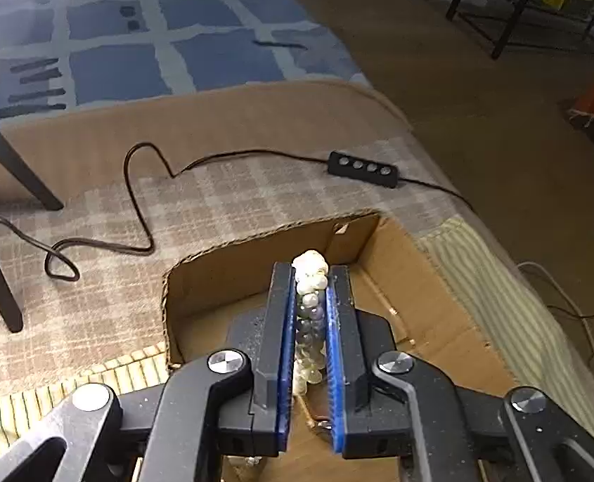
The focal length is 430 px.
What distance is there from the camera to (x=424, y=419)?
68 millimetres

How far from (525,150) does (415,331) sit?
108.4cm

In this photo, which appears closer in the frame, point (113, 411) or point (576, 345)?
point (113, 411)

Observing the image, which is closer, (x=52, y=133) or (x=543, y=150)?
(x=52, y=133)

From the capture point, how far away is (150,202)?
0.344 meters

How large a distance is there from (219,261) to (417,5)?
1866 mm

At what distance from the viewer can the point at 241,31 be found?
0.572m

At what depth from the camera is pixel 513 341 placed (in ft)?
1.077

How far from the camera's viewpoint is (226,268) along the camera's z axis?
10.66 inches

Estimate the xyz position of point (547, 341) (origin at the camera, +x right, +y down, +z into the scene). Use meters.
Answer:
(0.217, 0.097, 0.330)

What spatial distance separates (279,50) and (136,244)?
36.9cm

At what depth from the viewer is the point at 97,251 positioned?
306 millimetres

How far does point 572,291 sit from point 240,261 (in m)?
0.878

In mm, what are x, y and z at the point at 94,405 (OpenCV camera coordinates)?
(-37, 32, 70)

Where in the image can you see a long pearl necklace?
[308,322]

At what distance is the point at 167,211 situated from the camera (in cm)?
34.3

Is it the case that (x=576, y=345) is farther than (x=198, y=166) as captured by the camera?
Yes

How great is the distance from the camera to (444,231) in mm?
384
